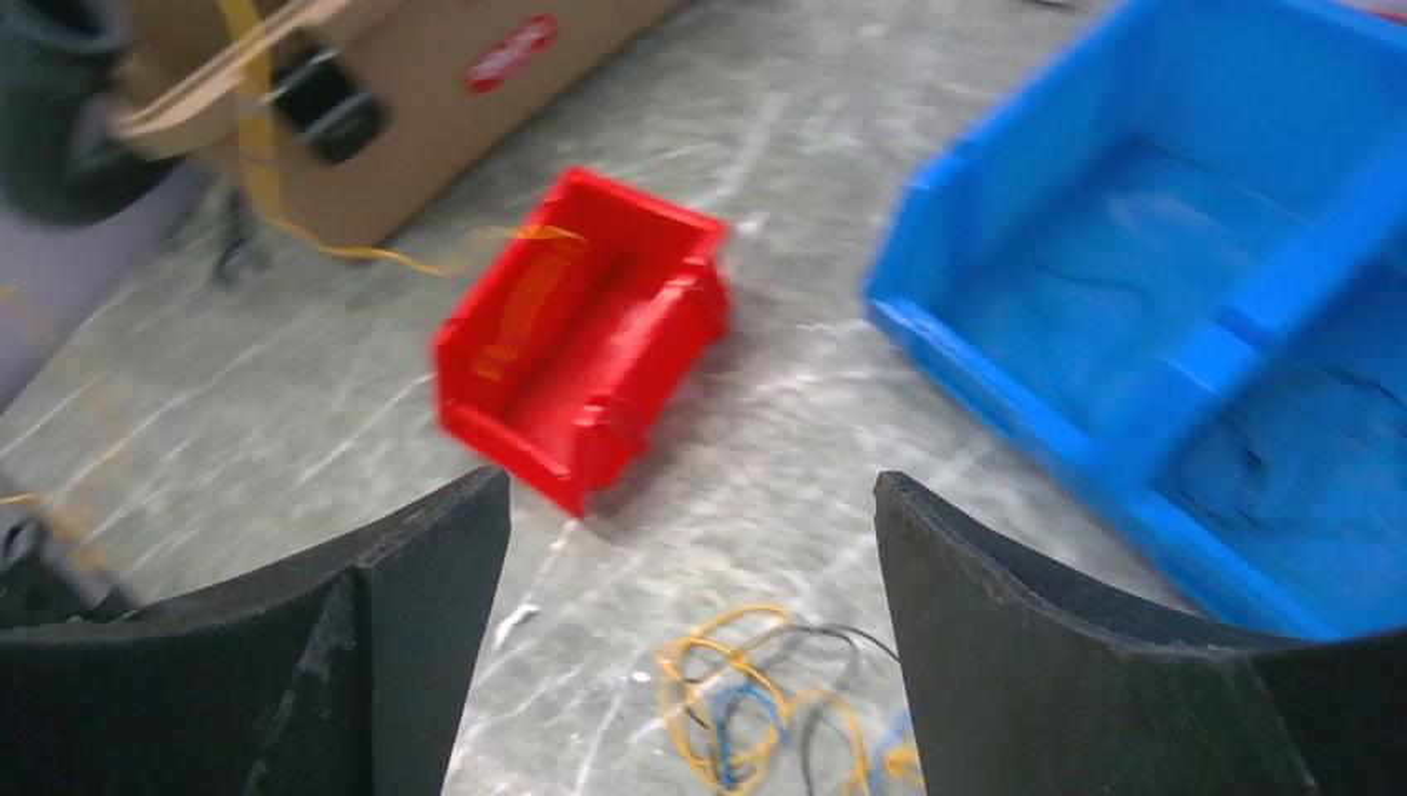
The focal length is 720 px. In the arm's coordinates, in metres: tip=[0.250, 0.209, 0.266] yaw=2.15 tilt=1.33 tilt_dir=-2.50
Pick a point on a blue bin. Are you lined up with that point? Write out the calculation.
Blue bin: pixel (1135, 286)
Going straight down, the gripper lands at: (823, 642)
Error right in the image ≈ 0.193 m
Error up in the image ≈ 0.191 m
Image right, in the arm's axes = (cos(yaw), sin(yaw)) = (cos(2.15), sin(2.15)) = (-0.547, 0.837)
Image up, in the arm's axes = (-sin(yaw), cos(yaw)) = (-0.837, -0.547)
Move = error right · image right + error up · image up = 0.193 · (-0.547, 0.837) + 0.191 · (-0.837, -0.547) = (-0.265, 0.057) m
Target = tip + move = (0.250, 0.209) + (-0.265, 0.057) = (-0.015, 0.266) m
Distance to move = √((-0.265)² + 0.057²) = 0.271 m
Lined up (within 0.02 m)? 0.271 ≥ 0.02, so no
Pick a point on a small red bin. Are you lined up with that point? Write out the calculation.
Small red bin: pixel (573, 339)
Going straight down, the gripper lands at: (823, 642)
Error right in the image ≈ -0.156 m
Error up in the image ≈ 0.199 m
Image right, in the arm's axes = (cos(yaw), sin(yaw)) = (cos(2.15), sin(2.15)) = (-0.547, 0.837)
Image up, in the arm's axes = (-sin(yaw), cos(yaw)) = (-0.837, -0.547)
Move = error right · image right + error up · image up = -0.156 · (-0.547, 0.837) + 0.199 · (-0.837, -0.547) = (-0.081, -0.239) m
Target = tip + move = (0.250, 0.209) + (-0.081, -0.239) = (0.169, -0.030) m
Distance to move = √((-0.081)² + (-0.239)²) = 0.252 m
Lined up (within 0.02 m)? 0.252 ≥ 0.02, so no
